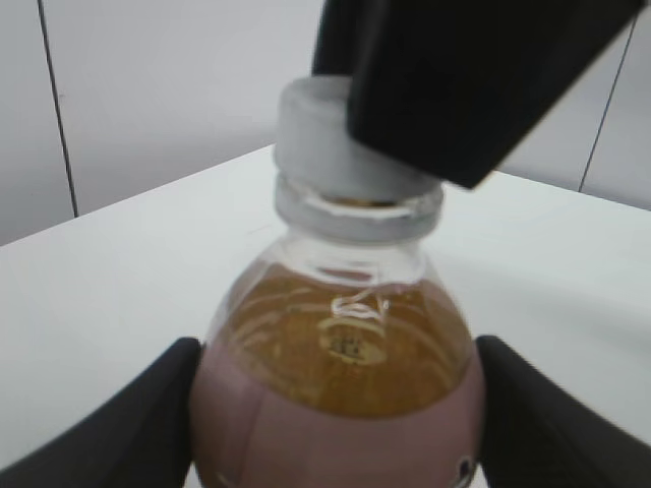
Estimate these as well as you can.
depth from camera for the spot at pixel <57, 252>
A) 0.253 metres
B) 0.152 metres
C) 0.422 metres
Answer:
C
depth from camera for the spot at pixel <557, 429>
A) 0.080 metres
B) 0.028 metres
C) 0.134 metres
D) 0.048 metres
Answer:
A
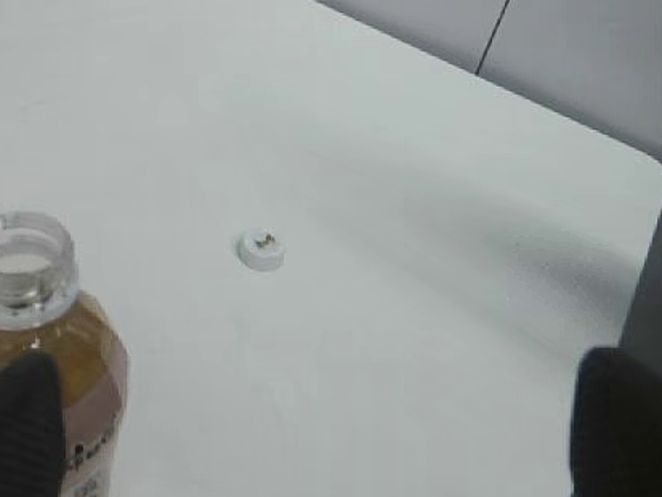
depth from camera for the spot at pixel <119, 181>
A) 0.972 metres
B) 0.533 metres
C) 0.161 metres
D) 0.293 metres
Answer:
B
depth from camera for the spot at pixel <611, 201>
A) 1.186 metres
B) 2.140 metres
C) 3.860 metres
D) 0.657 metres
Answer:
D
